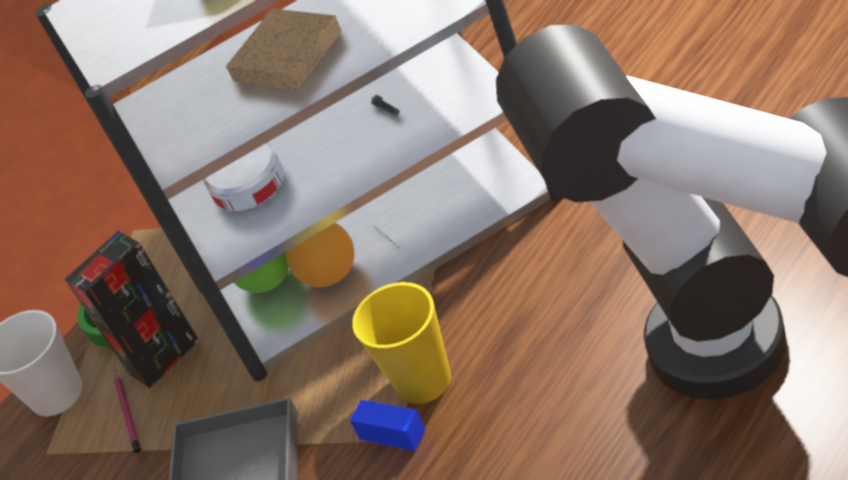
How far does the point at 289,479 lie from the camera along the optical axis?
153.6cm

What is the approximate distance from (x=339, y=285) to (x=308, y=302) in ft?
0.13

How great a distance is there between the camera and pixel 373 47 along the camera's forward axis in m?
1.54

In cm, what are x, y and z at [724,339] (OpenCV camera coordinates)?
(29.0, 9.6, 145.7)

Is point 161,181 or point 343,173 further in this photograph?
point 343,173

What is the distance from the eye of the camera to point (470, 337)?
1.63 meters

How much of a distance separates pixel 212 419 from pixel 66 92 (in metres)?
2.35

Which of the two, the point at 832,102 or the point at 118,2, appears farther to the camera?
the point at 118,2

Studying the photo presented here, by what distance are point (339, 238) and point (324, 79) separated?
224mm

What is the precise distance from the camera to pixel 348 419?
1.60 m

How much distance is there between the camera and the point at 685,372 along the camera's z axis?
57.82 inches

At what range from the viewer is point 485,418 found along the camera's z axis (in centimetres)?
154.6

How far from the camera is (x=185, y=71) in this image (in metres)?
1.61

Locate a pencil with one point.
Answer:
[127, 413]

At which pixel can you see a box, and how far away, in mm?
(284, 49), 1546 mm

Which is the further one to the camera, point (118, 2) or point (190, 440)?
point (190, 440)

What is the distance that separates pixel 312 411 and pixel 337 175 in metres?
0.26

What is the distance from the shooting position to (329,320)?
66.34 inches

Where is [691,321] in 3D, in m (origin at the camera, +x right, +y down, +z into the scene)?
(0.248, 0.075, 1.400)
